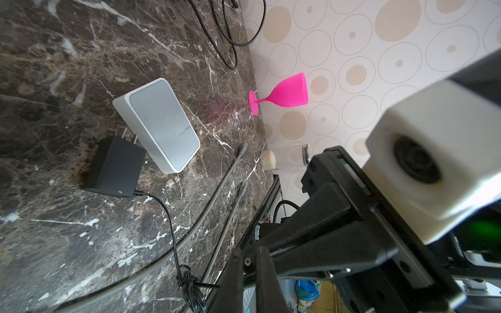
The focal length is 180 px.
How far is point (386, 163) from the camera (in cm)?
8.6
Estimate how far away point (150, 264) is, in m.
0.208
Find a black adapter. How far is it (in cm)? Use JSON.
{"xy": [117, 163], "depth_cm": 16.4}
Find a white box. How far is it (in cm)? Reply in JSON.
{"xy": [148, 108], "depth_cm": 20.3}
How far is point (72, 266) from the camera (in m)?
0.146
